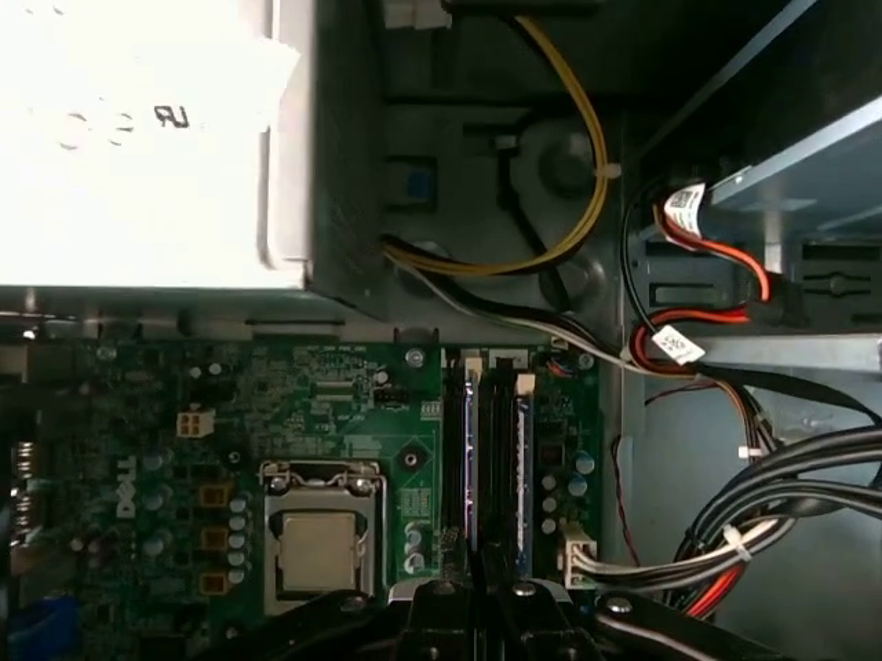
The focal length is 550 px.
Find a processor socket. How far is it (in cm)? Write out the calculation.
Pixel: (323, 506)
Edges: (265, 538), (382, 534)
Size in the image = √((382 − 265)² + (538 − 534)²) = 117 px
Physical size ≈ 4.8 cm
Depth = focal length × physical size / size in the image = 550 × 4.8 / 117 = 22.6 cm
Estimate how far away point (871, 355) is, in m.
0.103
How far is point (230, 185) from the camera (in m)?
0.092
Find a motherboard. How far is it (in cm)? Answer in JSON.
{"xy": [225, 482], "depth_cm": 22.9}
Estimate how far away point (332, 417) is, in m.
0.232
